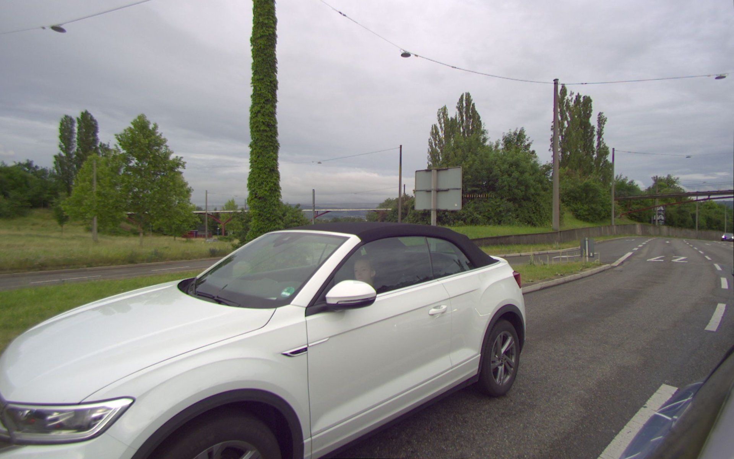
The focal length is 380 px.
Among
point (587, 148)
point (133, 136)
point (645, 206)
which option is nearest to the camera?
point (133, 136)

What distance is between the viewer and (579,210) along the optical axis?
45.5m

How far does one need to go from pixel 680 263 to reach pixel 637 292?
32.7 ft

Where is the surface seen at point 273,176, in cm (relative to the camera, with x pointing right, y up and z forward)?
(-332, 178, 1429)

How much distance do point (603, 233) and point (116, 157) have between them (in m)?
49.4

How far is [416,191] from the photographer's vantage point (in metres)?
14.9

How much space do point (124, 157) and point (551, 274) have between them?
100ft

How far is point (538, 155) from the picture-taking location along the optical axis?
118 feet

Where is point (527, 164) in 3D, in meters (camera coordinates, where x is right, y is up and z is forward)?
(14.21, 5.00, 32.62)

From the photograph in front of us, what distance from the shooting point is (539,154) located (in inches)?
1413

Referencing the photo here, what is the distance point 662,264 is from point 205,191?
246 ft

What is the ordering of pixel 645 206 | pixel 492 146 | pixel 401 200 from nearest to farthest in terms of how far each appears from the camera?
pixel 492 146
pixel 401 200
pixel 645 206

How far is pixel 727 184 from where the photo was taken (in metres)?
55.9

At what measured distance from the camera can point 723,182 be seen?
184 feet

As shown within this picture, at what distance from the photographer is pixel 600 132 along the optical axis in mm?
73457

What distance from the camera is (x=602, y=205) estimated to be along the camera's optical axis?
44677mm

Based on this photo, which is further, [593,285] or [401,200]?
[401,200]

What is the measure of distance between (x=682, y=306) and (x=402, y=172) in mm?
36329

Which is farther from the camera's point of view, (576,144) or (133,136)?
(576,144)

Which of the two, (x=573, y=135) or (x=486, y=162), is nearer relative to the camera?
(x=486, y=162)

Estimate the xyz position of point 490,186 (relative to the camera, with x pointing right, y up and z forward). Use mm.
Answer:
(11611, 3389, 34339)

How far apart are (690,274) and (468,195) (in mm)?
22132

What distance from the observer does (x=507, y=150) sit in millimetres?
34865
